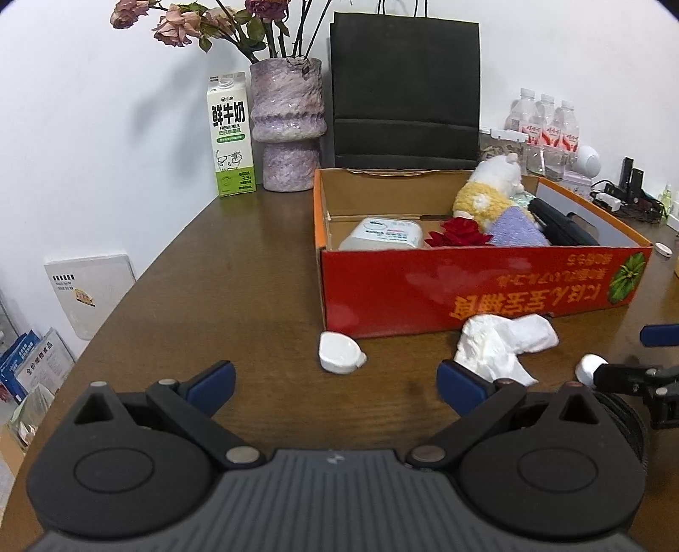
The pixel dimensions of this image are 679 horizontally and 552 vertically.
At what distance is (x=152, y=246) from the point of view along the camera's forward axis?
72.0 cm

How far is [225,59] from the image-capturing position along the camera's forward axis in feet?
1.63

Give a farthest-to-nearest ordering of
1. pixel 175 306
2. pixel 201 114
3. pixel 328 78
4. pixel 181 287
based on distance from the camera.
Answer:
pixel 201 114
pixel 328 78
pixel 181 287
pixel 175 306

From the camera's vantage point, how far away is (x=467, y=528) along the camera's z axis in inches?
1.44

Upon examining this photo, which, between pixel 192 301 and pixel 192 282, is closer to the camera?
pixel 192 301

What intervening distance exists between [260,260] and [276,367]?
6.17 inches

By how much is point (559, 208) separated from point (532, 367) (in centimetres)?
28.1

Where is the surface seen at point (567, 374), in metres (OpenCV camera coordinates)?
(0.162, 0.063, 0.174)

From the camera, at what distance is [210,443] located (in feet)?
0.20

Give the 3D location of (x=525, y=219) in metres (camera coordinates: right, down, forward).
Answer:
(0.190, -0.065, 0.275)

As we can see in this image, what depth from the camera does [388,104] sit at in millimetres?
461

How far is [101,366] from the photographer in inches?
7.66

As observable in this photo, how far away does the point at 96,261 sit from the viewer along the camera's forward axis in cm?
73.0

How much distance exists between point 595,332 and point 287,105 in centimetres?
50.9

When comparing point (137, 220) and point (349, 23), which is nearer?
point (349, 23)

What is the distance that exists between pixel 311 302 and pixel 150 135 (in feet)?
2.02

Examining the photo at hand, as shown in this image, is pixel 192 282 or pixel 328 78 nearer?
pixel 192 282

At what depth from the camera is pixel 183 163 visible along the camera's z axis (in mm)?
612

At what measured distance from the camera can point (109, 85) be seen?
1.608 feet

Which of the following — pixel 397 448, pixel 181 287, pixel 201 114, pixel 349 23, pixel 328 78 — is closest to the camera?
pixel 397 448

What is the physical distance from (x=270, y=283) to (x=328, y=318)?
0.10 m

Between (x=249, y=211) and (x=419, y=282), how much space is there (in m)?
0.35

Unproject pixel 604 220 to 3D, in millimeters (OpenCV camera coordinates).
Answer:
(310, -74, 263)
